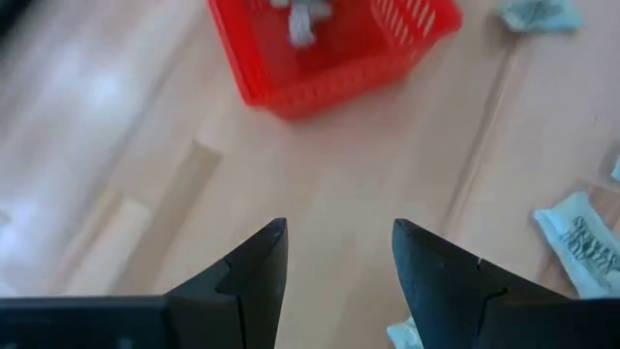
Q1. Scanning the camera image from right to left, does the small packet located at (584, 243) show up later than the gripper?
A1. no

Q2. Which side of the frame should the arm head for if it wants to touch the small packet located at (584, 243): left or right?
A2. right

